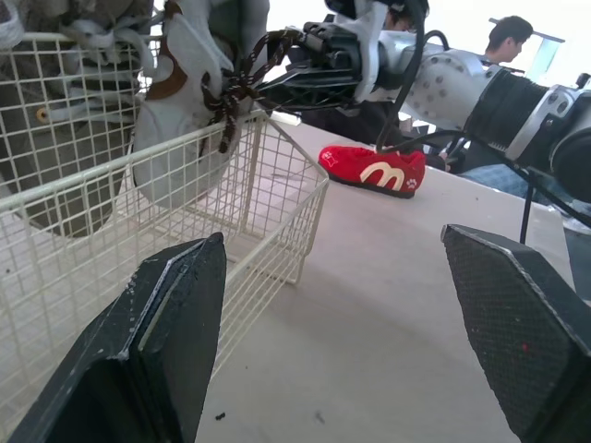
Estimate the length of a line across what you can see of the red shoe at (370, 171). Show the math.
Real size ≈ 5.7 cm
Edges: (370, 189), (372, 151)
Size in the image = √((372 − 370)² + (189 − 151)²) = 38 px
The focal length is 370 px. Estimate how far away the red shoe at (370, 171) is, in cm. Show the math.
Depth = focal length × real size ÷ size in the image = 370 × 5.7 ÷ 38 = 55.5 cm
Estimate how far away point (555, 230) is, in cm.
54.5
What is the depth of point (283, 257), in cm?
33.9
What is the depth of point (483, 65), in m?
0.282
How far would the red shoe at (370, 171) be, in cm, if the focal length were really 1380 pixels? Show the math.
Depth = focal length × real size ÷ size in the image = 1380 × 5.7 ÷ 38 = 207.0 cm
